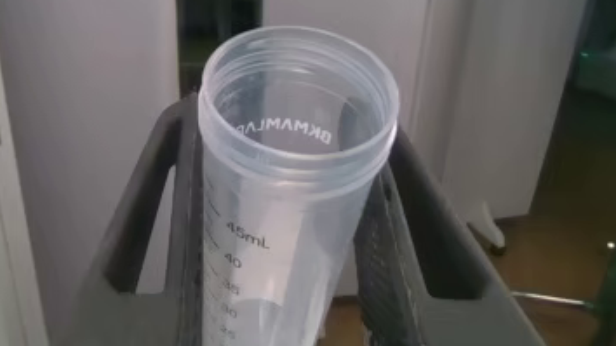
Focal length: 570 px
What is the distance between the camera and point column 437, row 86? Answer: The depth is 1.57 m.
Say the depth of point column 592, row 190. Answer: That's 2.49 m.
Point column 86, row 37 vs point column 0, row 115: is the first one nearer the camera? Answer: no
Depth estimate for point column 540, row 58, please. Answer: It's about 1.87 m away.
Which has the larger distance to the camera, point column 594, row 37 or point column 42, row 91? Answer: Probably point column 594, row 37.
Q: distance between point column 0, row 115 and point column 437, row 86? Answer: It's about 1.19 m.
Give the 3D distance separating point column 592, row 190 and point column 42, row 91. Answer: Looks like 2.28 m.
